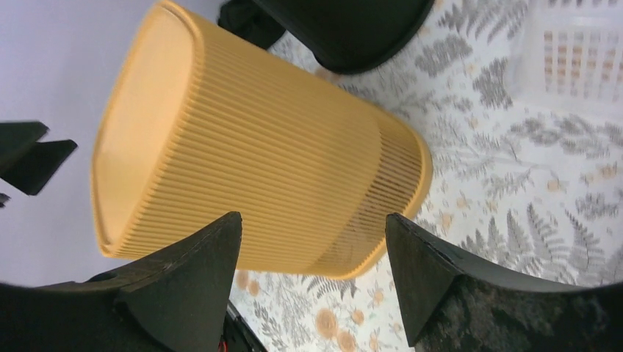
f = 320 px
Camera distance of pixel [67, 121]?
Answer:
594 millimetres.
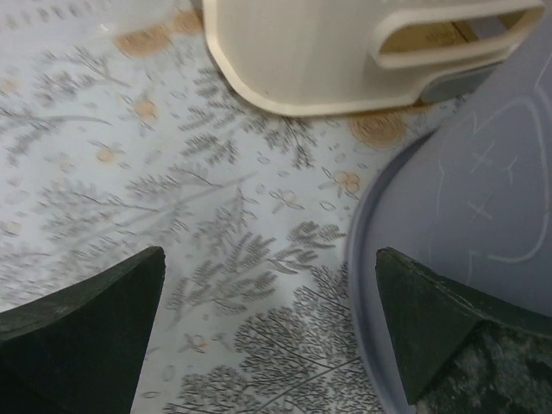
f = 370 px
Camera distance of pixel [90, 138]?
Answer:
233 millimetres.
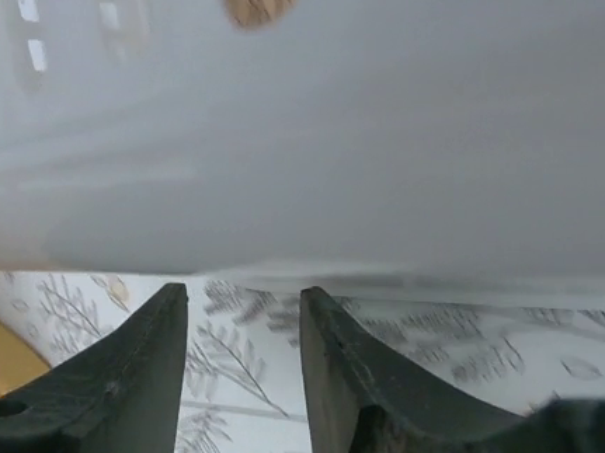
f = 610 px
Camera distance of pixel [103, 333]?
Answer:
207 millimetres.
